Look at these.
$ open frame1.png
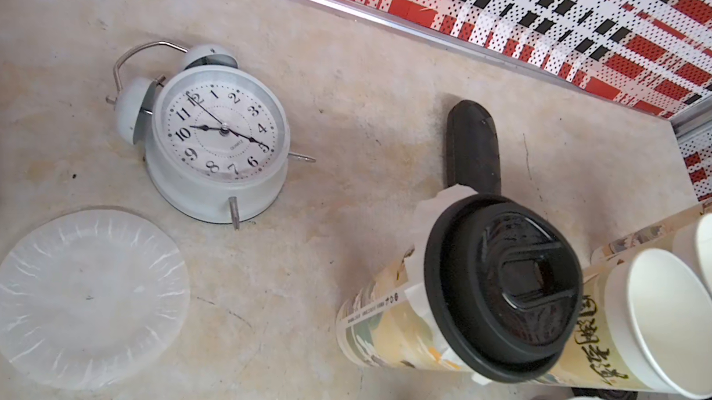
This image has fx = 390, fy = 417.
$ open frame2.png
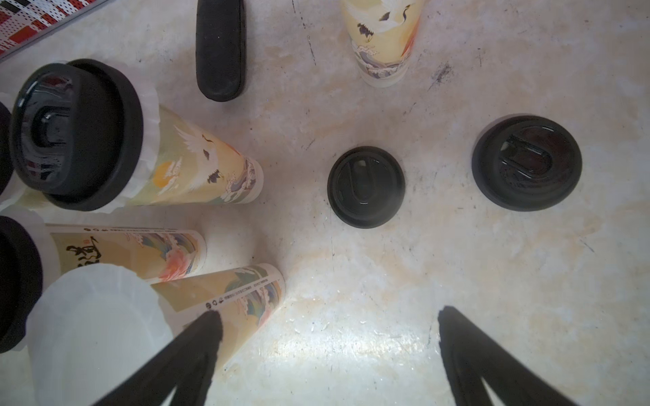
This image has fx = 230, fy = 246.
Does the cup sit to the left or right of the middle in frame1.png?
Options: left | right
right
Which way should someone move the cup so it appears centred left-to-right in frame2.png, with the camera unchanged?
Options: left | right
right
